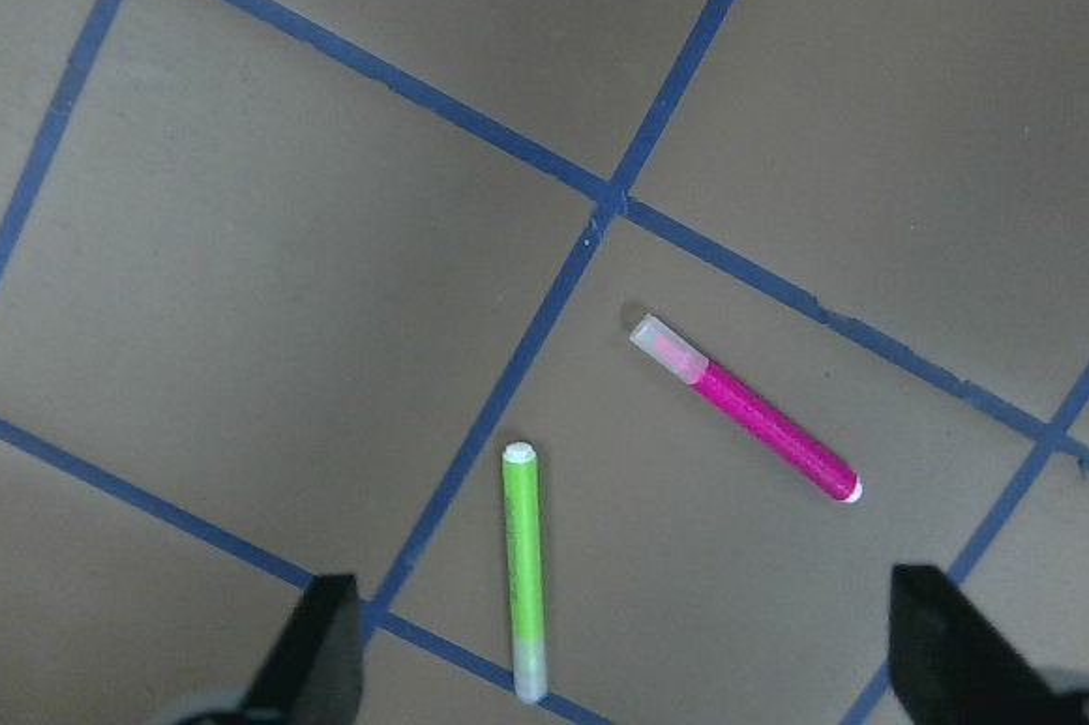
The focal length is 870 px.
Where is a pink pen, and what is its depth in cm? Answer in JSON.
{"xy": [653, 336], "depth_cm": 39.8}
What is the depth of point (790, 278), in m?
0.400
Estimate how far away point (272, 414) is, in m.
0.419
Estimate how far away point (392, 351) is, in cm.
41.2
